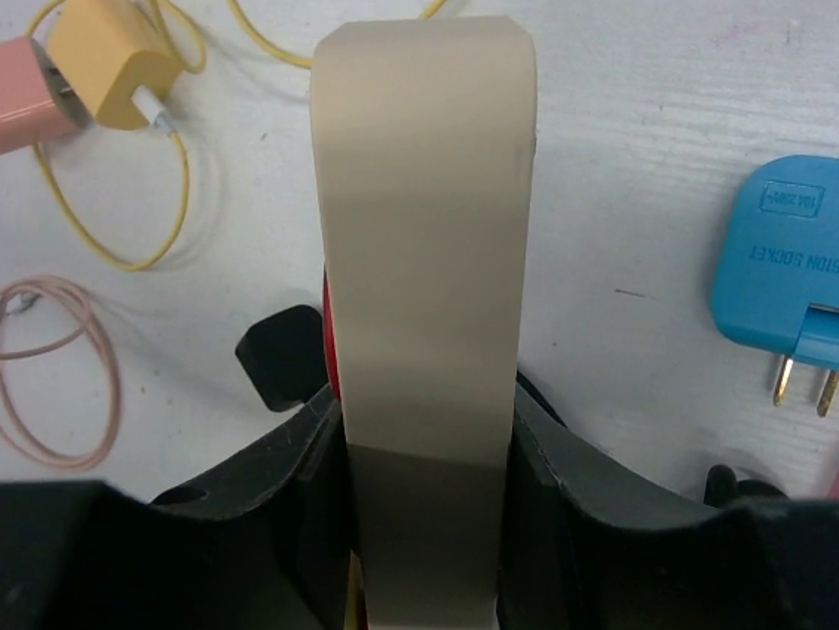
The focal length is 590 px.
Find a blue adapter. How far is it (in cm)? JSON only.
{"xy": [802, 291], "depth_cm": 16.2}
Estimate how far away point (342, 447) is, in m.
0.11
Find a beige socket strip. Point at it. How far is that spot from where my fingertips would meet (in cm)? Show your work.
Where the fingertips would meet: pixel (425, 387), depth ~ 14.9 cm
Beige socket strip: pixel (423, 106), depth ~ 7.0 cm
Ahead = object depth - fingertip depth = 7.0 - 14.9 = -7.9 cm
Right of the fingertips ~ 0.1 cm
Down from the fingertips ~ -4.3 cm
Straight-line distance = sqrt(ahead**2 + right**2 + down**2) = sqrt((-7.9)**2 + 0.1**2 + (-4.3)**2) = 9.0 cm
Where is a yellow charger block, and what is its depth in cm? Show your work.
Position in the image: (103, 43)
Opposite edges: (70, 85), (152, 26)
Size in the image = sqrt((152 - 70)**2 + (85 - 26)**2) = 101 px
True size ~ 4.3 cm
Depth = focal length * true size / size in the image = 590 * 4.3 / 101 = 25.1 cm
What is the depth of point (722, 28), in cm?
17.3
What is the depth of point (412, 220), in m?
0.08
